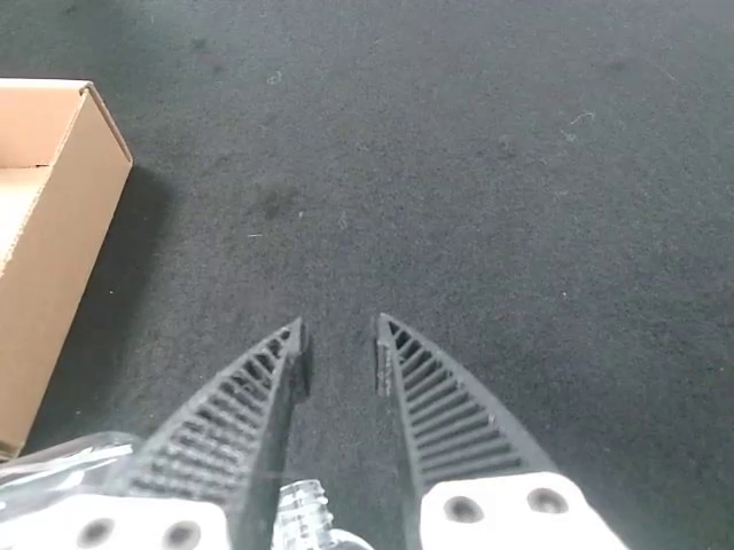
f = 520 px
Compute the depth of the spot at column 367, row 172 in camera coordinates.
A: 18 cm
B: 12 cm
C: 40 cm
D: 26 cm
D: 26 cm
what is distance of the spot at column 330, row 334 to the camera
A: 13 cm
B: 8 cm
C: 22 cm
C: 22 cm
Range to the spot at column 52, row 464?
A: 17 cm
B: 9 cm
A: 17 cm
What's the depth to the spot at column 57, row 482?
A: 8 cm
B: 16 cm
B: 16 cm
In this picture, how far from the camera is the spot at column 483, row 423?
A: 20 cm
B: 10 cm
B: 10 cm
